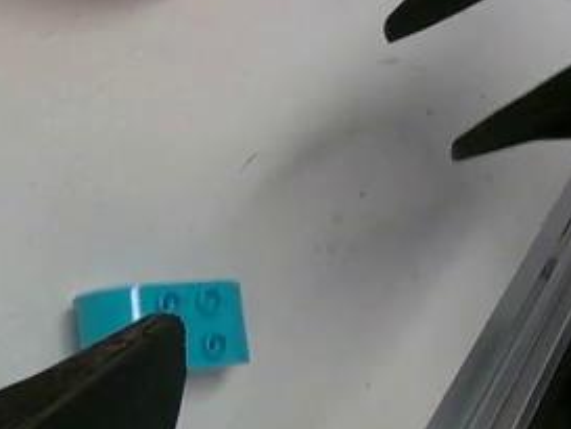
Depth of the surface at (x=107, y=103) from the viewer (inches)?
13.6 inches
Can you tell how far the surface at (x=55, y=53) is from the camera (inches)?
13.4 inches
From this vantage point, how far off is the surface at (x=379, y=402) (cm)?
38.9 centimeters
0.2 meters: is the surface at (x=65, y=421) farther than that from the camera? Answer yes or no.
no
